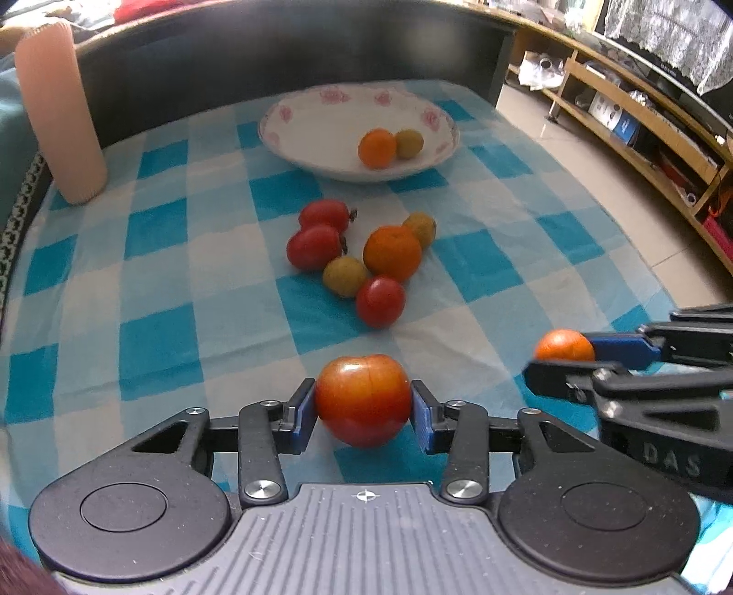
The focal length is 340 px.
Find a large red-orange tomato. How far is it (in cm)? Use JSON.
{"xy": [363, 399], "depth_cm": 12.3}
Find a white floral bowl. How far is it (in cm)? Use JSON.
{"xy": [298, 137], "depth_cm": 28.9}
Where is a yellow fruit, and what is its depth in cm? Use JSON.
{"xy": [409, 143], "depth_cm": 27.0}
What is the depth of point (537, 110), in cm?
116.8
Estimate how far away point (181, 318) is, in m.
0.19
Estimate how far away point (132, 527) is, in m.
0.04
